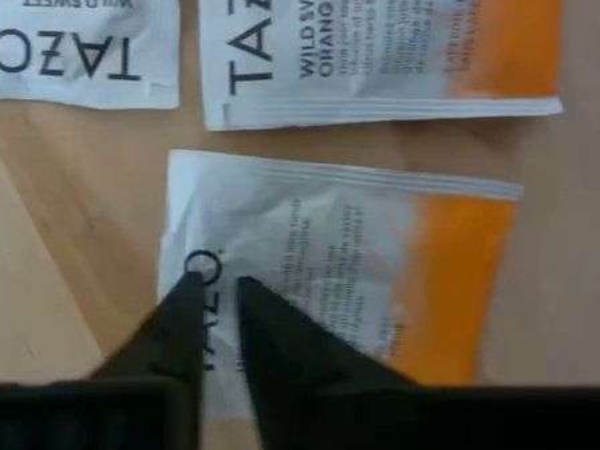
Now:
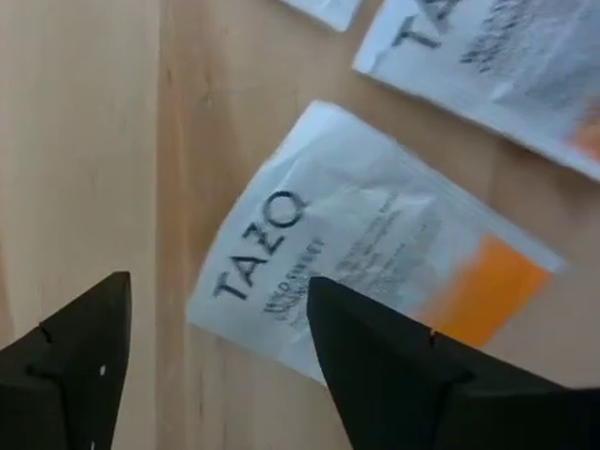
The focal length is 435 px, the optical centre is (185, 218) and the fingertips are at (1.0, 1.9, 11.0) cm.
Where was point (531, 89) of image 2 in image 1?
[384, 66]
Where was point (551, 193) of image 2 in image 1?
[471, 147]
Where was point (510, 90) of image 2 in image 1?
[365, 78]
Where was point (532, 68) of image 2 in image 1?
[373, 49]
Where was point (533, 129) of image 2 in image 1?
[412, 100]
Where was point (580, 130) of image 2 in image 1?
[456, 79]
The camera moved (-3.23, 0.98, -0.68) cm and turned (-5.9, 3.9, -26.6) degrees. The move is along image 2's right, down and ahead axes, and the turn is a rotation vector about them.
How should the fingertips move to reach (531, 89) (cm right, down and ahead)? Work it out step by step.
Same point in image 1: (384, 66)
Lens distortion: small
Without the rotation = (384, 66) rotated by (5.9, -3.9, 26.6) degrees = (412, 122)
Shift in x = 412 − 531 = -119 px
Pixels from centre = 412 − 185 = 227 px
Depth = (focal length × move right − pixels from centre × move ahead) / shift = (435 × (-3.23) − 227 × (-0.68)) / (-119) = (-1405.05 − (-154.36)) / (-119) = -1250.69 / (-119) = 10.5 cm
Right of the camera = (x − centre x) × depth / focal length = (531 − 185) × 10.5 / 435 = 8.4 cm
Down from the camera = (y − centre y) × depth / focal length = (89 − 218) × 10.5 / 435 = -3.1 cm
From the fingertips = (right, down, depth) − fingertips = (8.4, -3.1, 10.5) − (1.0, 1.9, 11.0) = (7.4, -5.0, -0.5) cm
Is that point where the fingertips would close? no
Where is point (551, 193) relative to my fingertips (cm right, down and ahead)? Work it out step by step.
Same point in image 1: (471, 147)
Lens distortion: small
Without the rotation = (471, 147) rotated by (5.9, -3.9, 26.6) degrees = (444, 231)
Shift in x = 444 − 551 = -107 px
Pixels from centre = 444 − 185 = 259 px
Depth = (focal length × move right − pixels from centre × move ahead) / shift = (435 × (-3.23) − 259 × (-0.68)) / (-107) = (-1405.05 − (-176.12)) / (-107) = -1228.93 / (-107) = 11.5 cm
Right of the camera = (x − centre x) × depth / focal length = (551 − 185) × 11.5 / 435 = 9.7 cm
Down from the camera = (y − centre y) × depth / focal length = (193 − 218) × 11.5 / 435 = -0.7 cm
From the fingertips = (right, down, depth) − fingertips = (9.7, -0.7, 11.5) − (1.0, 1.9, 11.0) = (8.7, -2.6, 0.5) cm
Is that point where the fingertips would close? no
